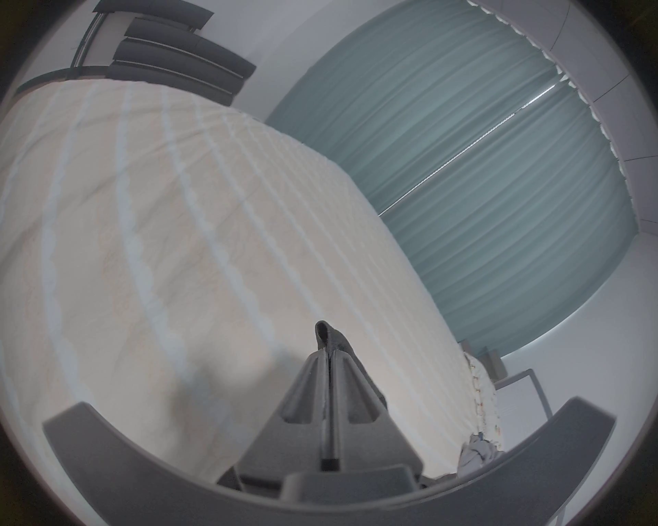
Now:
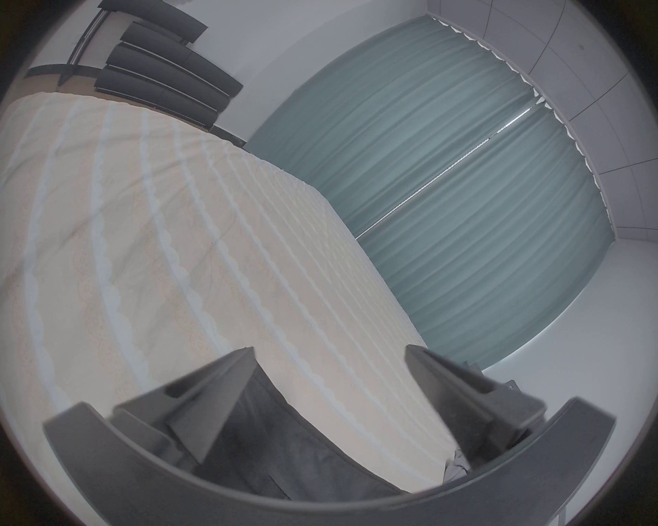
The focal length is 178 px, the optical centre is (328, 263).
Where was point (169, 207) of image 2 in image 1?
[194, 169]
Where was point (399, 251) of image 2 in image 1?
[422, 229]
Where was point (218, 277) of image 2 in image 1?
[244, 234]
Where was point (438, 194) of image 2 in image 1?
[464, 171]
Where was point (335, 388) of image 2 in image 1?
[361, 354]
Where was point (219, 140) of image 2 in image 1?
[239, 114]
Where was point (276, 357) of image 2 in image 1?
[302, 315]
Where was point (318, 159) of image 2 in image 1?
[338, 136]
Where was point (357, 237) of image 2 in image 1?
[380, 214]
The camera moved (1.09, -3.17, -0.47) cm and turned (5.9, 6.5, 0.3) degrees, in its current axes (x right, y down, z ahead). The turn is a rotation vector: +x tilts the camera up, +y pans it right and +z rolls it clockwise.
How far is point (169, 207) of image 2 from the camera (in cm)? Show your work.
In image 1: (194, 169)
Lens distortion: too large to triangulate
Depth by eye ≈ 17.8 cm
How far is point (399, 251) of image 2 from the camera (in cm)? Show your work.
In image 1: (422, 229)
Lens distortion: too large to triangulate
Depth by eye ≈ 135.0 cm
